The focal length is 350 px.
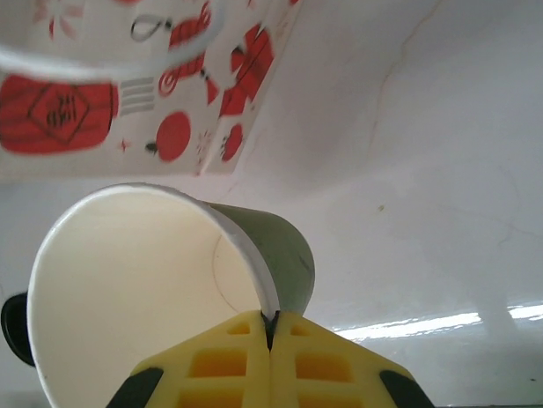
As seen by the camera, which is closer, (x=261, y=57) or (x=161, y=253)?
(x=161, y=253)

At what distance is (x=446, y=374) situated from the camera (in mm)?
276

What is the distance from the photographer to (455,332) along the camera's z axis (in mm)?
271

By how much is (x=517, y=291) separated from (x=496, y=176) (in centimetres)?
8.5

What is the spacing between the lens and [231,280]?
0.628ft

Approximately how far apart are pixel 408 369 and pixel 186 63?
0.29 m

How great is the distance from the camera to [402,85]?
27.3 cm

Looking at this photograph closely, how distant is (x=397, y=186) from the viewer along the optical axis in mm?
280

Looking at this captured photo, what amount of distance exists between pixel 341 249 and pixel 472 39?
18.8cm

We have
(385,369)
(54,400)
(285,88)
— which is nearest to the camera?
(385,369)

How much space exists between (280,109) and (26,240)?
1.387 ft

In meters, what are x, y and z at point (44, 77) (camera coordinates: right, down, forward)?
(-0.096, -0.053, 0.143)

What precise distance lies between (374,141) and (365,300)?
0.14m

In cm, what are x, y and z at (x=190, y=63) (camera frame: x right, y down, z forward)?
(-5.0, -8.6, 21.2)

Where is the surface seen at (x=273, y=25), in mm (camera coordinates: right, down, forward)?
(1, -141, 273)

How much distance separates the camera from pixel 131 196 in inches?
4.12

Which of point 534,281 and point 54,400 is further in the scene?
point 534,281

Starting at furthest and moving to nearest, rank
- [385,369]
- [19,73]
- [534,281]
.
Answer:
[534,281] → [19,73] → [385,369]

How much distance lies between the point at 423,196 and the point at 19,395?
651 millimetres

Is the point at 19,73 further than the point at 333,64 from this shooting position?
No

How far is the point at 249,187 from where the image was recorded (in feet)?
1.10

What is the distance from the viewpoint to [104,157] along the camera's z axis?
19.1 centimetres

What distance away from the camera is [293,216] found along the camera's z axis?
31.9cm
